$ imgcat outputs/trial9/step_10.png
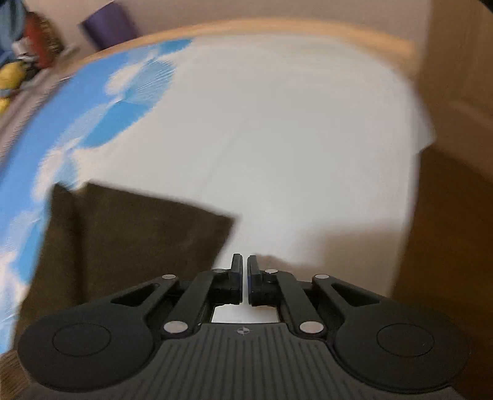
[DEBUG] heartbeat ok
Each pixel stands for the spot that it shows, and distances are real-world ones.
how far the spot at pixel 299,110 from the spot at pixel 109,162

29.8 centimeters.

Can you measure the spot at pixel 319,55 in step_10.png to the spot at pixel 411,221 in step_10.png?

28.8 centimeters.

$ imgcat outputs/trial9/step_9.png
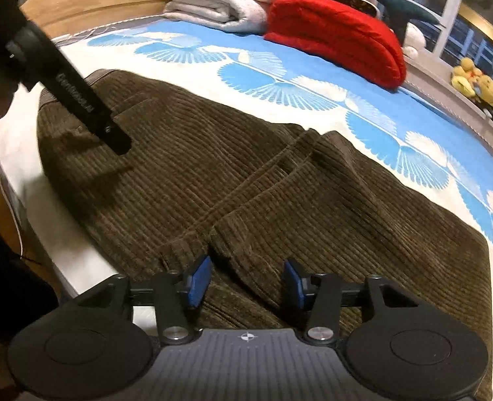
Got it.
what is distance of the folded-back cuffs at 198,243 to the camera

17.2 centimeters.

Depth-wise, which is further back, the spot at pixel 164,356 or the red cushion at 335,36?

The red cushion at 335,36.

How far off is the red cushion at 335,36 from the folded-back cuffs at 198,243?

92.4 centimeters.

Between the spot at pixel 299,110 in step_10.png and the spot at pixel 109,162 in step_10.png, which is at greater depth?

The spot at pixel 109,162 in step_10.png.

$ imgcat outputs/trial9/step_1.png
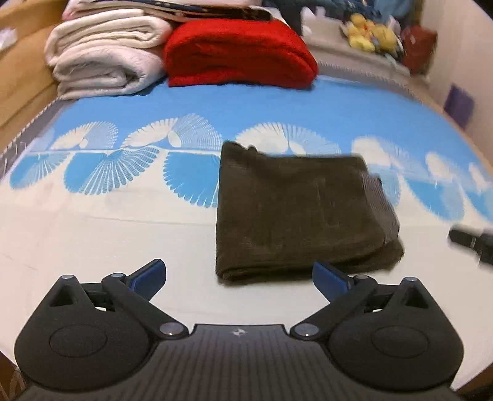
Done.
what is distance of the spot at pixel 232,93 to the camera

75.1 centimeters.

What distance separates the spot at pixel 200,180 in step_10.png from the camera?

25.8 centimeters.

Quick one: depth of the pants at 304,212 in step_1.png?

36.2 centimeters.

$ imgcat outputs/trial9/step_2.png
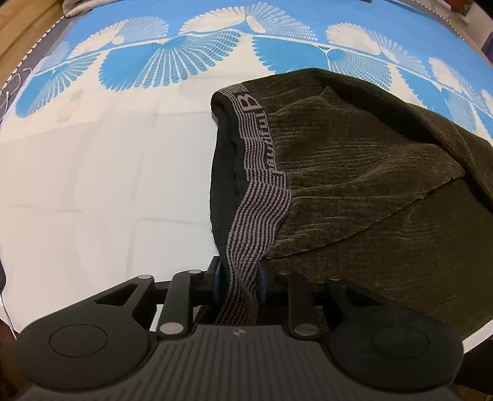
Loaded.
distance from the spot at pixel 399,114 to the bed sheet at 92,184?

41.8 centimeters.

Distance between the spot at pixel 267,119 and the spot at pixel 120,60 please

34.3 centimeters.

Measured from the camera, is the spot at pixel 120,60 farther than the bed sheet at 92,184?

Yes.

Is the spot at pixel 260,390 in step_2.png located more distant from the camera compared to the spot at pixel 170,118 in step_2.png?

No.

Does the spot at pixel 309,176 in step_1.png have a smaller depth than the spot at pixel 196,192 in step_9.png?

No.

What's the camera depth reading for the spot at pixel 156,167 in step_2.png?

25.8 centimeters.

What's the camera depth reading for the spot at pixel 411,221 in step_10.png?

17.7 centimeters.

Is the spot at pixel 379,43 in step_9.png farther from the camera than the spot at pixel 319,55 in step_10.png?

Yes.

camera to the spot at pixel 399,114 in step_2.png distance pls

23.4 centimeters.

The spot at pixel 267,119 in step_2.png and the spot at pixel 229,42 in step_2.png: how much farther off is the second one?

10.9 centimeters.

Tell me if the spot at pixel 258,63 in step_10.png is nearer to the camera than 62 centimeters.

Yes.

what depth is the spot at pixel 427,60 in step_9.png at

105.2 centimeters.

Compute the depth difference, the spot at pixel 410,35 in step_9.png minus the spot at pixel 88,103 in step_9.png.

80.2 centimeters.

